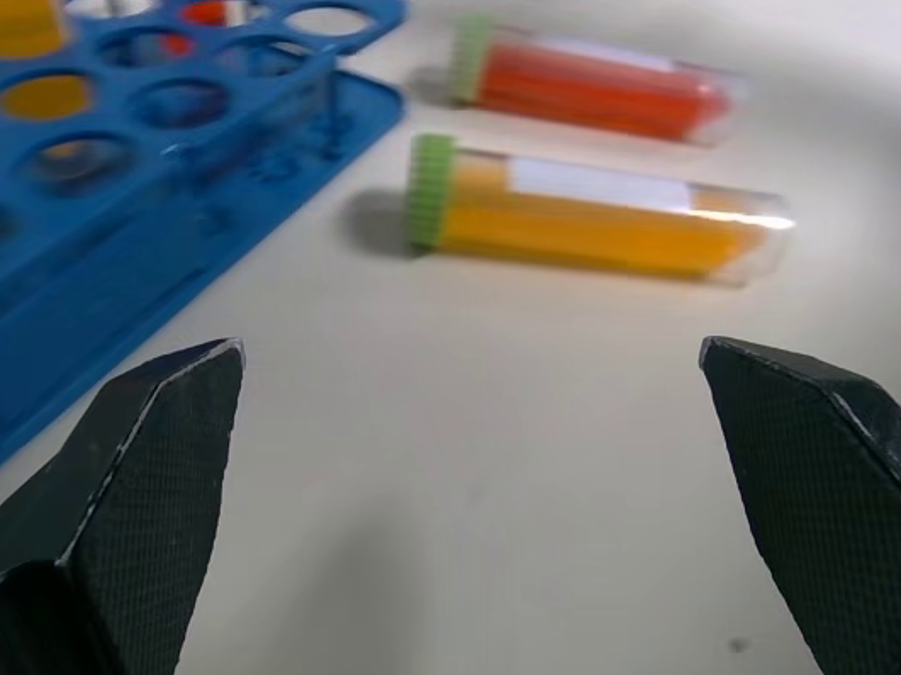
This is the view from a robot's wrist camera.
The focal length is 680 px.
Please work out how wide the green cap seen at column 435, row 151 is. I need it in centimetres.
1.2 centimetres

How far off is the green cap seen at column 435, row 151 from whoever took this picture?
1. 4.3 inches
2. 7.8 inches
2.

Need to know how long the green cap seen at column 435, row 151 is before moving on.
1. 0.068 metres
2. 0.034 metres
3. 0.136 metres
2.

